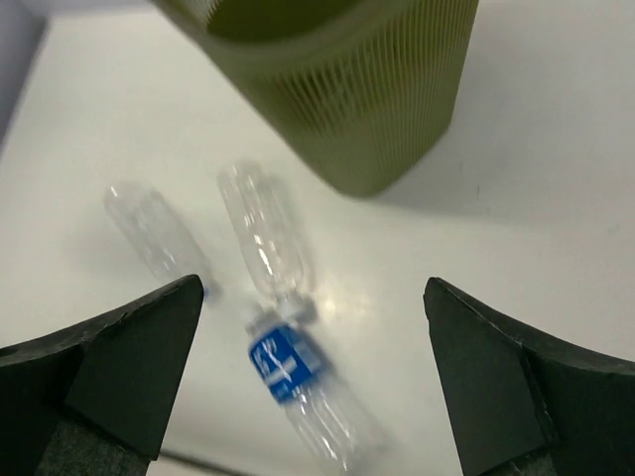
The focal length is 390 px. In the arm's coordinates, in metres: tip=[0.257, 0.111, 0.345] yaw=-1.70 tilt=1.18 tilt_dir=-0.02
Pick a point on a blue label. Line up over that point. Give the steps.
Blue label: at (285, 361)
Going straight down, the gripper lands at: (399, 330)
Gap right in the image ≈ -0.117 m
Gap up in the image ≈ -0.033 m
Image right, in the arm's axes = (cos(yaw), sin(yaw)) = (cos(-1.70), sin(-1.70)) = (-0.129, -0.992)
Image up, in the arm's axes = (-sin(yaw), cos(yaw)) = (0.992, -0.129)
Move = gap right * image right + gap up * image up = -0.117 * (-0.129, -0.992) + (-0.033) * (0.992, -0.129) = (-0.018, 0.120) m
Target = tip + move = (0.257, 0.111) + (-0.018, 0.120) = (0.239, 0.231) m
Length of the move = sqrt((-0.018)^2 + 0.120^2) = 0.121 m
Lined up already (within 0.02 m)? 0.121 >= 0.02, so no
